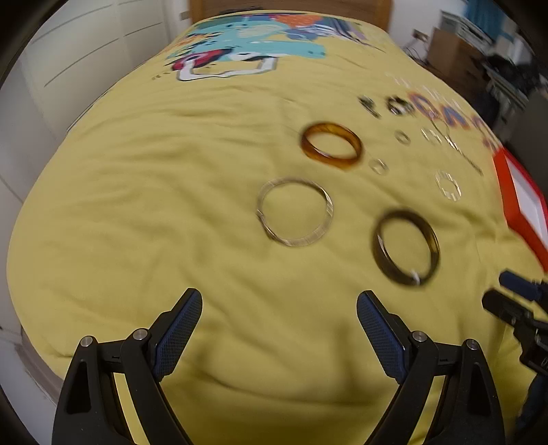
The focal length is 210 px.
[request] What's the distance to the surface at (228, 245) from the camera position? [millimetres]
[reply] Roughly 177 millimetres from the viewpoint.
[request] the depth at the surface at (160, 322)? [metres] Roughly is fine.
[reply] Estimated at 0.08 metres.
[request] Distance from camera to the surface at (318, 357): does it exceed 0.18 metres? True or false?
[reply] False.
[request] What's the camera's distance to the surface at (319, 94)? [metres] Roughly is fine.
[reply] The camera is 0.28 metres from the surface at (319, 94).
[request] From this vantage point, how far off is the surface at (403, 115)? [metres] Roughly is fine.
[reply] Approximately 0.27 metres.
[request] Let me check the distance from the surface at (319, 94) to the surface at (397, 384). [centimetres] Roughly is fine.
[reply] It's about 38 centimetres.
